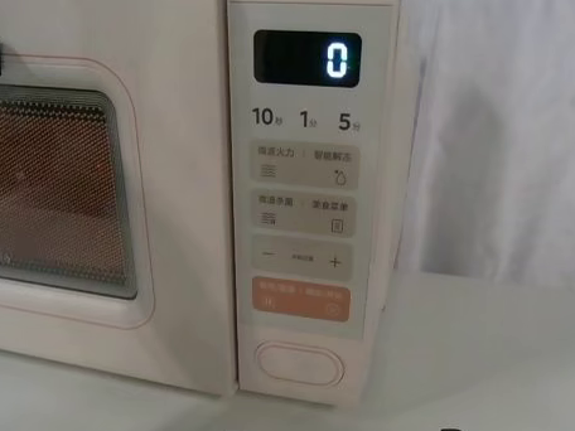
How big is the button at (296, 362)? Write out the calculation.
Real size ≈ 5.6 cm
Opposite edges: (256, 357), (343, 370)
Size in pixels = √((343 − 256)² + (370 − 357)²) = 88 px
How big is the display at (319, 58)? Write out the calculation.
Real size ≈ 5.2 cm
Opposite edges: (254, 57), (360, 60)
Size in pixels = √((360 − 254)² + (60 − 57)²) = 106 px
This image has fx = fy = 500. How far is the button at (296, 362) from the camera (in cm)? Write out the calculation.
Depth = focal length × real size / size in pixels = 500 × 5.6 / 88 = 31.8 cm
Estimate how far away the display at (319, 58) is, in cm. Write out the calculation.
Depth = focal length × real size / size in pixels = 500 × 5.2 / 106 = 24.5 cm
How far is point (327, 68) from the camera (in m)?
0.238
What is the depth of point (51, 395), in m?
0.339
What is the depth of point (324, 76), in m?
0.239
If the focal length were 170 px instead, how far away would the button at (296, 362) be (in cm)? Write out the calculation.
Depth = focal length × real size / size in pixels = 170 × 5.6 / 88 = 10.8 cm
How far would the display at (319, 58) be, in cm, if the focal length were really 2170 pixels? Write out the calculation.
Depth = focal length × real size / size in pixels = 2170 × 5.2 / 106 = 106.5 cm
